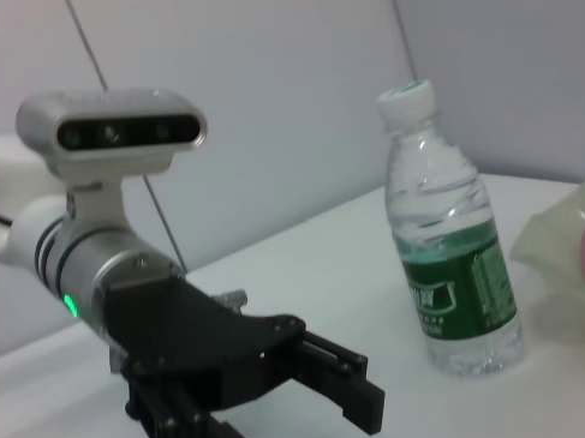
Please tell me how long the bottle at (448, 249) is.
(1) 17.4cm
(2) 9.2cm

1

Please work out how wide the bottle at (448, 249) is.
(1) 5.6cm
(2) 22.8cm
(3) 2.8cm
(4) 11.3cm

1

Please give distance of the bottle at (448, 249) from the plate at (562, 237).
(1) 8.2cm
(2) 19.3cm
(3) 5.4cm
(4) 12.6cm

4

